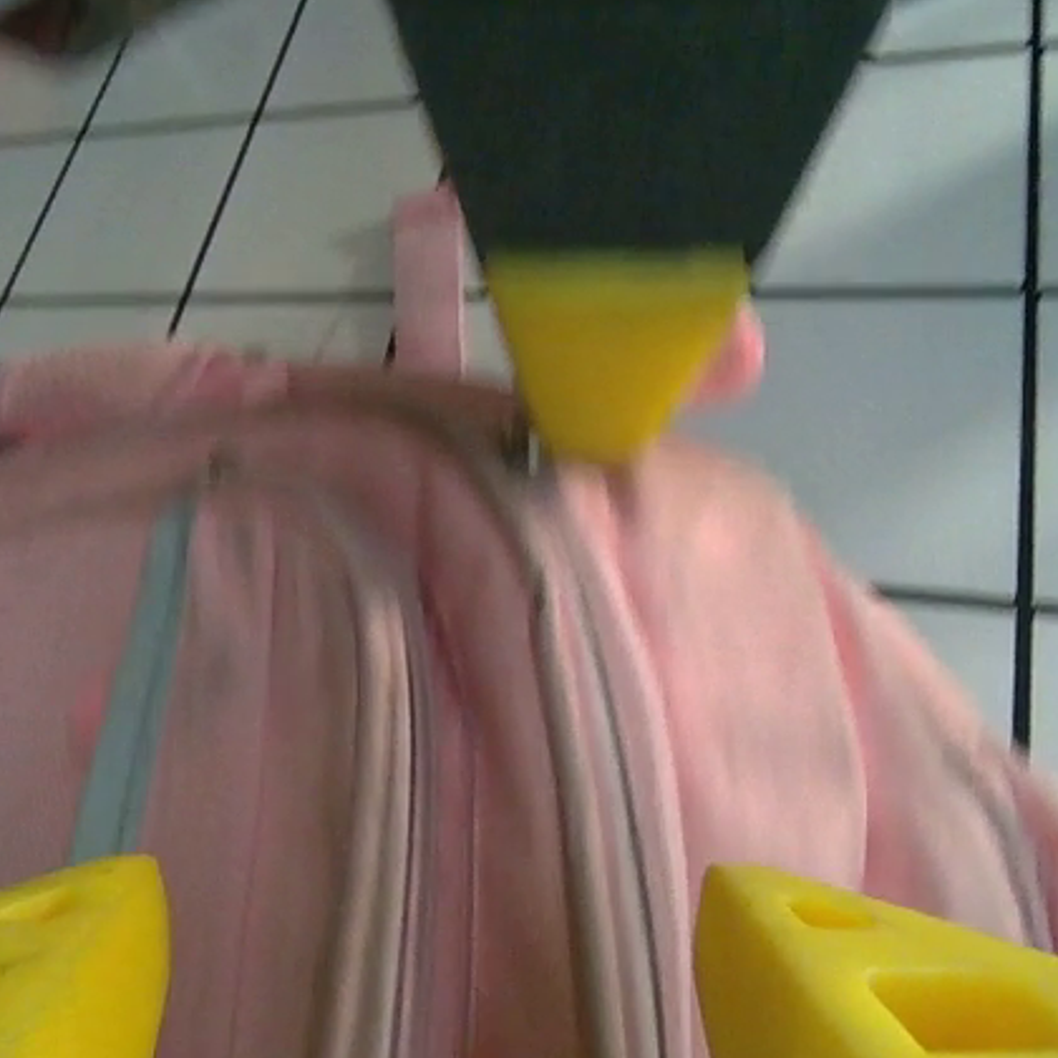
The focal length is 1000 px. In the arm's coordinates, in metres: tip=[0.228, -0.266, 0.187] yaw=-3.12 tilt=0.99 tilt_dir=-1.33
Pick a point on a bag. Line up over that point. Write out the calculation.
Bag: pixel (432, 709)
Where the gripper would land: (656, 1015)
Offset right in the picture ~ -0.015 m
Offset up in the picture ~ 0.037 m
Picture right, in the arm's axes = (cos(yaw), sin(yaw)) = (cos(-3.12), sin(-3.12)) = (-1.000, -0.022)
Picture up, in the arm's axes = (-sin(yaw), cos(yaw)) = (0.022, -1.000)
Move = offset right * picture right + offset up * picture up = -0.015 * (-1.000, -0.022) + 0.037 * (0.022, -1.000) = (0.016, -0.037) m
New position = tip + move = (0.228, -0.266) + (0.016, -0.037) = (0.244, -0.303) m
Length of the move = sqrt(0.016**2 + (-0.037)**2) = 0.040 m
Lined up before the move (within 0.02 m)? 0.040 >= 0.02, so no
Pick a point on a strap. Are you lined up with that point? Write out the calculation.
Strap: pixel (432, 341)
Where the gripper would land: (656, 1015)
Offset right in the picture ~ -0.053 m
Offset up in the picture ~ 0.215 m
Picture right, in the arm's axes = (cos(yaw), sin(yaw)) = (cos(-3.12), sin(-3.12)) = (-1.000, -0.022)
Picture up, in the arm's axes = (-sin(yaw), cos(yaw)) = (0.022, -1.000)
Move = offset right * picture right + offset up * picture up = -0.053 * (-1.000, -0.022) + 0.215 * (0.022, -1.000) = (0.058, -0.214) m
New position = tip + move = (0.228, -0.266) + (0.058, -0.214) = (0.286, -0.480) m
Length of the move = sqrt(0.058**2 + (-0.214)**2) = 0.222 m
Lined up (within 0.02 m)? 0.222 >= 0.02, so no
